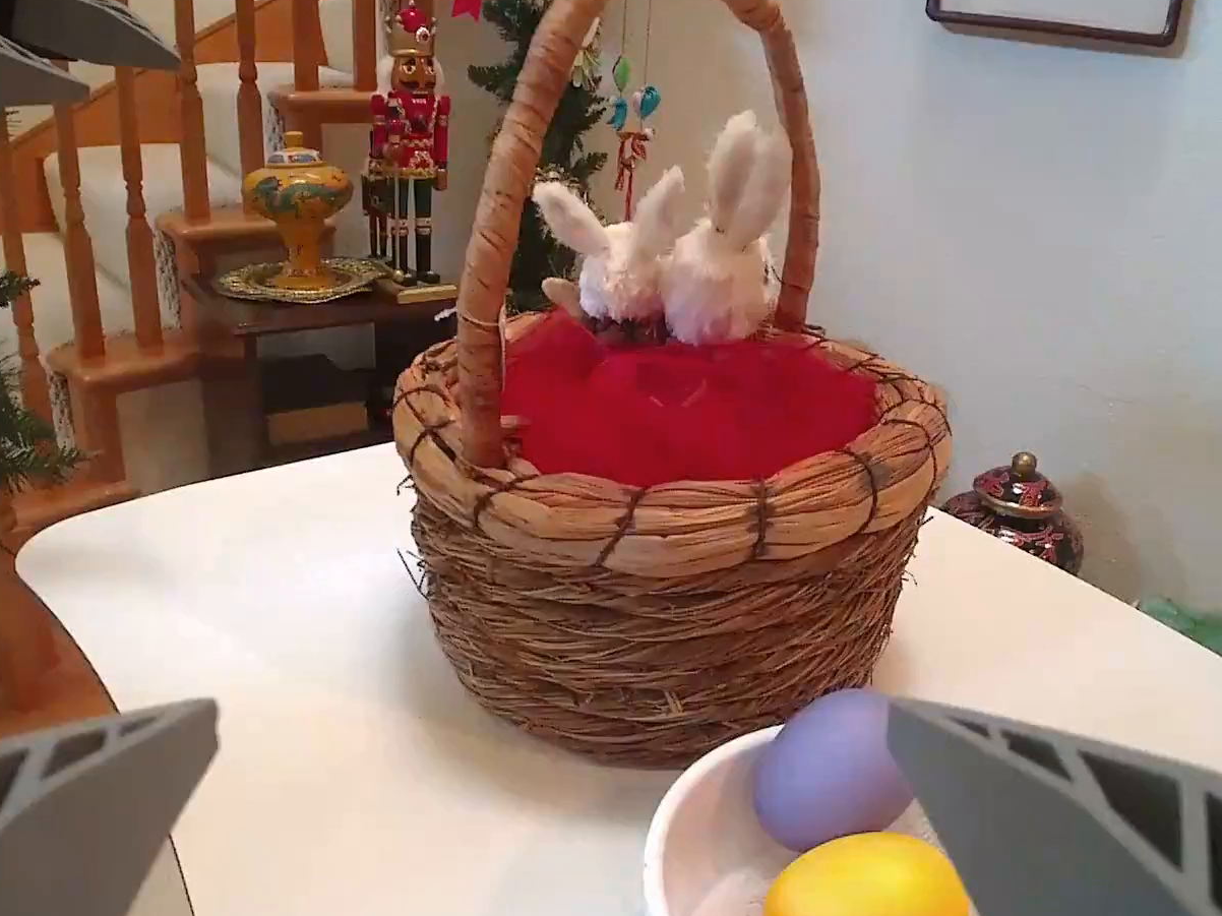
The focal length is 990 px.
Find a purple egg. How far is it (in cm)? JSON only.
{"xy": [829, 782], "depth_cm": 27.2}
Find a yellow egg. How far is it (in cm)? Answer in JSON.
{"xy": [856, 894], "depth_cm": 25.0}
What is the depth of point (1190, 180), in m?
1.309
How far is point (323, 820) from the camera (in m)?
0.336
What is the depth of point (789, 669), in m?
0.353
